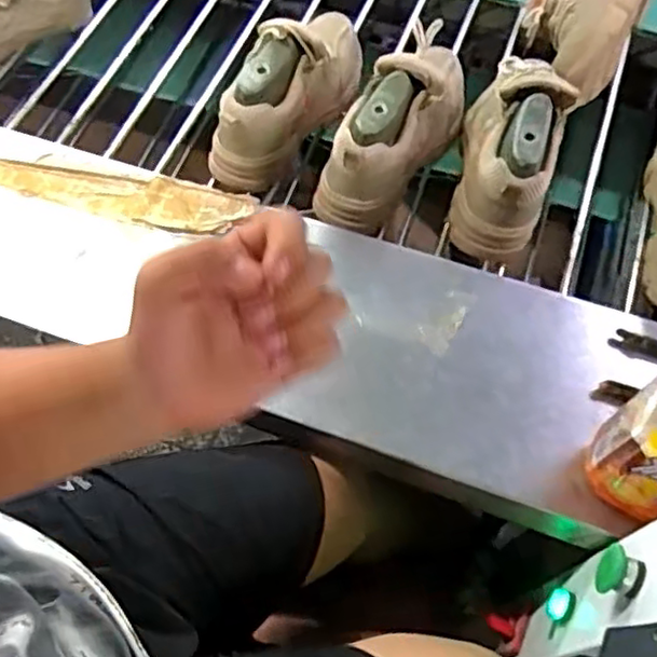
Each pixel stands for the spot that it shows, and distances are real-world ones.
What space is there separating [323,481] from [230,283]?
0.425 meters

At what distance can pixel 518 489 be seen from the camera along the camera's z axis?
68.2cm

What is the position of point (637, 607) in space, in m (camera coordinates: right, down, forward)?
(0.224, 0.207, 0.553)

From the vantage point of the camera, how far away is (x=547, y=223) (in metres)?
1.418

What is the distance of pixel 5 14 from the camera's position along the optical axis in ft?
3.142

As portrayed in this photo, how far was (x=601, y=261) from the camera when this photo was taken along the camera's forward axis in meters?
1.402

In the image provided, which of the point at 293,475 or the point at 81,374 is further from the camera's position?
the point at 293,475

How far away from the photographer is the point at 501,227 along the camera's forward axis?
834mm

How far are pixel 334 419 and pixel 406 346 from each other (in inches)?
4.47

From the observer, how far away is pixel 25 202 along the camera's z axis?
2.685 ft

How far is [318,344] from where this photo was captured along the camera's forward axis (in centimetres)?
32.6

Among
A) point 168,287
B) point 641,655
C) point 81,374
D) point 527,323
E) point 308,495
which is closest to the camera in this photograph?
point 168,287

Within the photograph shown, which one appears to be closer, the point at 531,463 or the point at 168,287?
the point at 168,287

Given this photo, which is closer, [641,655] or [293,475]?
[641,655]

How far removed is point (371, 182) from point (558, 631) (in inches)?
19.12

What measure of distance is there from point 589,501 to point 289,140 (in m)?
0.524

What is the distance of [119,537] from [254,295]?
34.3cm

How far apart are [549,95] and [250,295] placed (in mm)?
631

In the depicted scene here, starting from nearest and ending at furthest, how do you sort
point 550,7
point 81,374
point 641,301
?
point 81,374 < point 641,301 < point 550,7

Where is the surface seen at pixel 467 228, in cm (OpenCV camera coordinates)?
(15.5, -11.3, 85.4)

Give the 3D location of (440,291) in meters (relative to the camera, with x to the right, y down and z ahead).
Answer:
(0.116, -0.038, 0.789)

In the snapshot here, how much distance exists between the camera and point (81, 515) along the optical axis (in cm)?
57.1

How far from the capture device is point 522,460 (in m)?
0.699
